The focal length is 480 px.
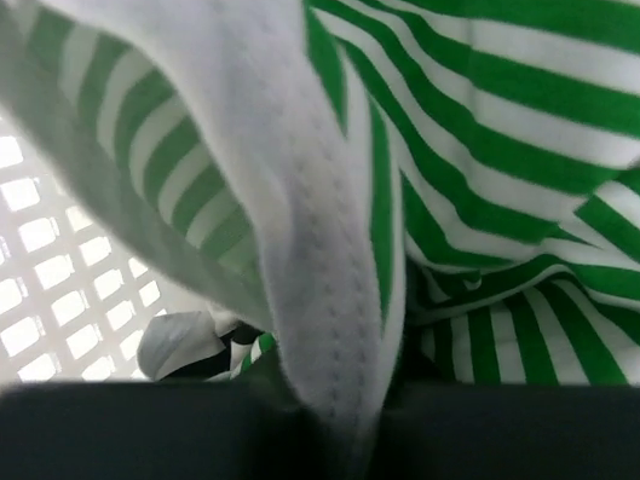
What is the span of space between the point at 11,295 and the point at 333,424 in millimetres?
169

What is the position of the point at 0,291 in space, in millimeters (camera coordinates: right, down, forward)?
(-121, 20, 186)

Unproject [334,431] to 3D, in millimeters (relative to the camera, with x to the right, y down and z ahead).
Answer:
(2, 27, 66)

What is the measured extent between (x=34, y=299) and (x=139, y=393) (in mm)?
179

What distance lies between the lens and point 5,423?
3.4cm

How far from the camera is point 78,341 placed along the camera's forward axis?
191 mm

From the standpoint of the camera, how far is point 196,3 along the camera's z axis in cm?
6.0

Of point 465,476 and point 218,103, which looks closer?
point 465,476

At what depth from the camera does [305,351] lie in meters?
0.07

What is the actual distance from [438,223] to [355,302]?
39 mm

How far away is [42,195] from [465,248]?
0.15 metres

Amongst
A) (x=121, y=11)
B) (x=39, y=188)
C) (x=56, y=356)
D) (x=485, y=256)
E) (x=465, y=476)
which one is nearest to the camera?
(x=465, y=476)

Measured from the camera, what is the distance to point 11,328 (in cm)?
19.2

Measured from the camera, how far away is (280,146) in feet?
0.20

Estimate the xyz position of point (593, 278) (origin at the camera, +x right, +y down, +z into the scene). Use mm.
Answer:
(59, 8, 98)

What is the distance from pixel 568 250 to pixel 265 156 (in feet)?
0.24

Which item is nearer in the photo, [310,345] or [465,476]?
[465,476]

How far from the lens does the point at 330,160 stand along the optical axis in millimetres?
63

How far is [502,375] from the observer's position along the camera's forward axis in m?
0.09

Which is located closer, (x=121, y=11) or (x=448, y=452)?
(x=448, y=452)

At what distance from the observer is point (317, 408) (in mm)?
66

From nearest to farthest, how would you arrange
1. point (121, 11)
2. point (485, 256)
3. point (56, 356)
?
point (121, 11)
point (485, 256)
point (56, 356)
